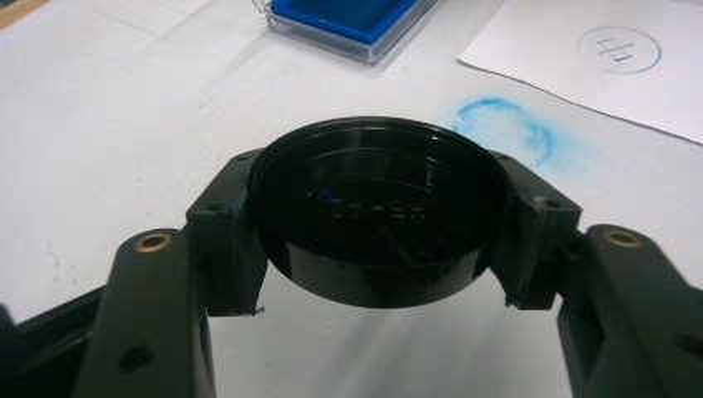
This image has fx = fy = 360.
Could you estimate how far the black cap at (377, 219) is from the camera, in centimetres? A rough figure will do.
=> 9 cm
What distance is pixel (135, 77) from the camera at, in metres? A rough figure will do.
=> 0.24 m
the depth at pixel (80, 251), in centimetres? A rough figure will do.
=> 17 cm
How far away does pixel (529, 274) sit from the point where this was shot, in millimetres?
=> 77 mm
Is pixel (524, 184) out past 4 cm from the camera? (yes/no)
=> Yes
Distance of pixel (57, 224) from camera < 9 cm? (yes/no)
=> No
